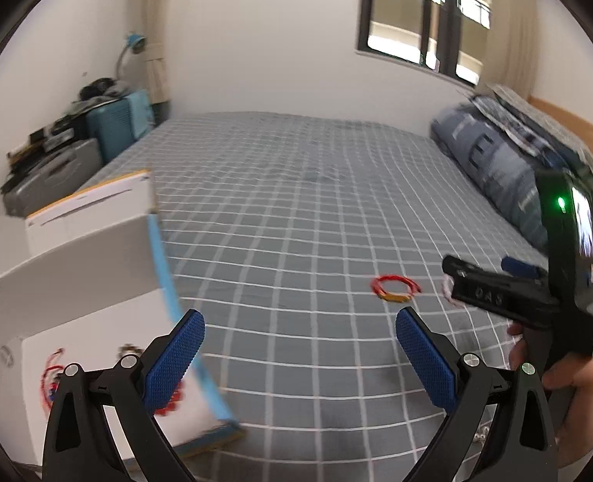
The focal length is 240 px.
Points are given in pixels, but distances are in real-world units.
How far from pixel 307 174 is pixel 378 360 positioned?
530mm

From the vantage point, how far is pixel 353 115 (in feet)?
3.438

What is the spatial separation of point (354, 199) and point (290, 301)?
34.6 cm

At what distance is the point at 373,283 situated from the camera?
331mm

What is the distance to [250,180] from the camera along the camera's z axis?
0.599 meters

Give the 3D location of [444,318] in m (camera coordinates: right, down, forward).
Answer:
(0.216, 0.112, 0.287)

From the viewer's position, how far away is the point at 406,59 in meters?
0.871

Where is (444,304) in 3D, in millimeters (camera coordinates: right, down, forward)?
(228, 96, 308)

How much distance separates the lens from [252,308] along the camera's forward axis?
0.948 ft

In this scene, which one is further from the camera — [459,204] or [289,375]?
[459,204]

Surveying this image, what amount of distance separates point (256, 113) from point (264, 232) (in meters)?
0.889

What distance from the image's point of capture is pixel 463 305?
0.305m

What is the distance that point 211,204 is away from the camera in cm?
49.1

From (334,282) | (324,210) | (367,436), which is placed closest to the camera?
(367,436)

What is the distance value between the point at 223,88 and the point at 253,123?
307 millimetres

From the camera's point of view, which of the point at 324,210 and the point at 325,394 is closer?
the point at 325,394

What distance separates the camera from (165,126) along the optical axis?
92.9 centimetres

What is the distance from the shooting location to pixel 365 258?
0.385m

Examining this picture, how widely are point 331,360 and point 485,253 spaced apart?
0.447 metres

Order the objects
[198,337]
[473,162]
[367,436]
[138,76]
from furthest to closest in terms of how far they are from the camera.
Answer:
[138,76], [473,162], [367,436], [198,337]

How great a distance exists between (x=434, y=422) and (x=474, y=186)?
946 mm

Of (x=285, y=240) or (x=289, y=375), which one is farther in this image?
(x=285, y=240)

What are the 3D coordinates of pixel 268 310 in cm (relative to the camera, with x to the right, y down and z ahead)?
(-3.5, 8.7, 28.9)
